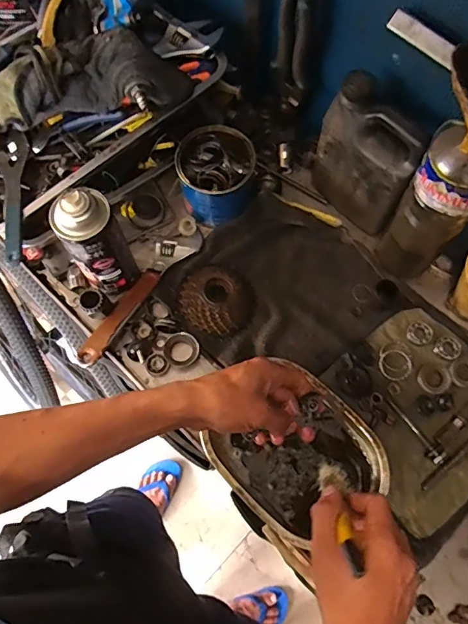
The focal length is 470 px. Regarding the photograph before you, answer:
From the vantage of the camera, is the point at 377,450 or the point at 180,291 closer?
the point at 377,450

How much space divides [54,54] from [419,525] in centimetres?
67.5

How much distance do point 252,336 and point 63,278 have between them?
26.8 cm

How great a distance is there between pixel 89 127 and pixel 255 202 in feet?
0.793

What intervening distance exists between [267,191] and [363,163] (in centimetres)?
15.3

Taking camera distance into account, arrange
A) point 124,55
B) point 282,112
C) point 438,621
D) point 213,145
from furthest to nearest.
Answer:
point 282,112 → point 213,145 → point 124,55 → point 438,621

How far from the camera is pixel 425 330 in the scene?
1.955ft

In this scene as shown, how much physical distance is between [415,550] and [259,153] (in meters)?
0.559

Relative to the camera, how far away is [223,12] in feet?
2.034

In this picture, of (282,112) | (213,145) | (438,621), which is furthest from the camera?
(282,112)

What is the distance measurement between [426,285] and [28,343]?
0.910 meters

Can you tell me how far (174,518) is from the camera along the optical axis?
1307 millimetres

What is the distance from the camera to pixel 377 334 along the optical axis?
1.974ft

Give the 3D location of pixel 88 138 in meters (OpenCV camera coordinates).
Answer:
(-0.194, -0.231, 0.621)

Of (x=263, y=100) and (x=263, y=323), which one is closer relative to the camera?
(x=263, y=323)

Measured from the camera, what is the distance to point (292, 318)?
1.999ft

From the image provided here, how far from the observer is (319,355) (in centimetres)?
59.5

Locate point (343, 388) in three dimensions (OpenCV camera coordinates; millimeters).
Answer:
(136, 94, 577)

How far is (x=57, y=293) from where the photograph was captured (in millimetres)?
631

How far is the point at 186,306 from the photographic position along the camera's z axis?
0.604m

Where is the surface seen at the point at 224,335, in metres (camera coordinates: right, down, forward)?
(-0.013, 0.031, 0.606)

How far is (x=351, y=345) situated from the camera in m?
0.599
